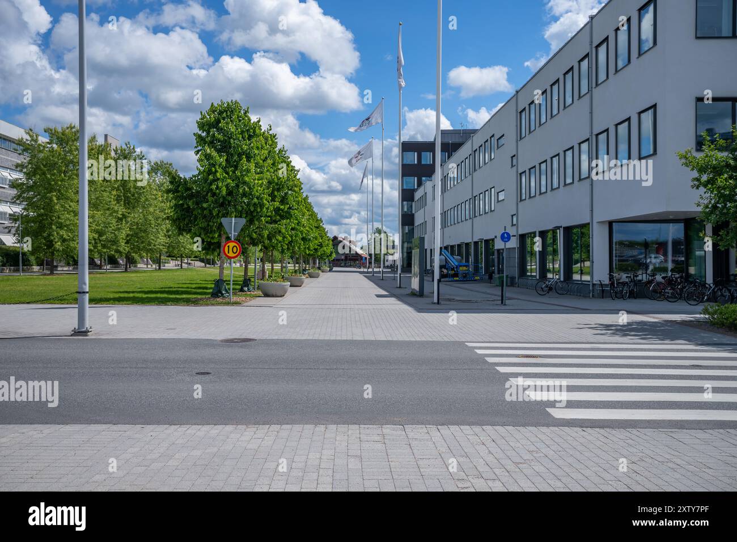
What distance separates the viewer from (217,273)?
222ft

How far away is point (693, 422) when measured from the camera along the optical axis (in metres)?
6.40

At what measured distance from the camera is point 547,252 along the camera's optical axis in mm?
33656

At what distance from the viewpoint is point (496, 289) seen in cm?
3522

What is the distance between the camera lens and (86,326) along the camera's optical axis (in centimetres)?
1345

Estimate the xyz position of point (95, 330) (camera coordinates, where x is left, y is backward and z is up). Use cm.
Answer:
(649, -1419, -141)

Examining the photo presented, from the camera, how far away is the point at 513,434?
582cm

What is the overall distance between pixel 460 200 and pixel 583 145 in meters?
30.6

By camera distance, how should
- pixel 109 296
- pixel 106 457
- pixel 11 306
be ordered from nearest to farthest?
pixel 106 457 → pixel 11 306 → pixel 109 296

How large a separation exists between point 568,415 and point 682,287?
1928cm

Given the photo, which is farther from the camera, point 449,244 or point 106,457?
point 449,244

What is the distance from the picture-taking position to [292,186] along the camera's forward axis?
3319 cm

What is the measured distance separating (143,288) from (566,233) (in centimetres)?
2308

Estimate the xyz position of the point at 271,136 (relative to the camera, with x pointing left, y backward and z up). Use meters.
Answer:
(5.21, -32.19, 7.23)

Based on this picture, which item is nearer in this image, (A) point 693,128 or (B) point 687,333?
(B) point 687,333

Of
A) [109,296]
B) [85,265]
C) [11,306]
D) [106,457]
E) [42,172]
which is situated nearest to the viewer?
[106,457]

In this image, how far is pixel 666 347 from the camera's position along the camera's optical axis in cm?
1207

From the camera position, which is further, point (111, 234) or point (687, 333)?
point (111, 234)

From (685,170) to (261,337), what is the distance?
16935 mm

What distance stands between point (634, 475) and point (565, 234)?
27638 mm

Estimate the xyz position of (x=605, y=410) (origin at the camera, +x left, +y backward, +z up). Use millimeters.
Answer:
(-2722, -6848, -1603)

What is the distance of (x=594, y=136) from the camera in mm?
27234

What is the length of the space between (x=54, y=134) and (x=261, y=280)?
40268mm
